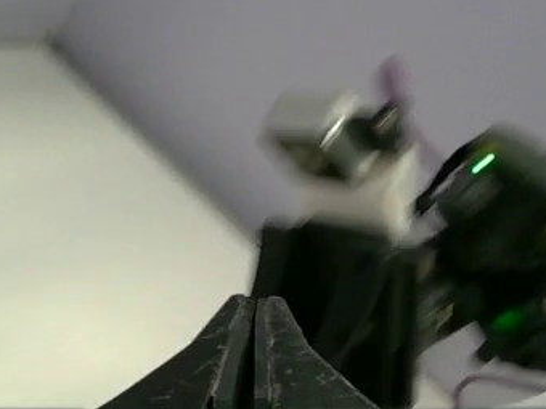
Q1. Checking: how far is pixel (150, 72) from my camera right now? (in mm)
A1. ~938 millimeters

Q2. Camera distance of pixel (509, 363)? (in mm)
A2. ~362 millimeters

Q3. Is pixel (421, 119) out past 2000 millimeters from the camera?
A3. no

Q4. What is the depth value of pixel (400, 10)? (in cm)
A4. ~78.3 centimeters

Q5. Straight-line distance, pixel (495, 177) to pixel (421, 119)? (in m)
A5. ~0.497 meters

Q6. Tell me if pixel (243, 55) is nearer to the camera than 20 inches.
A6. no

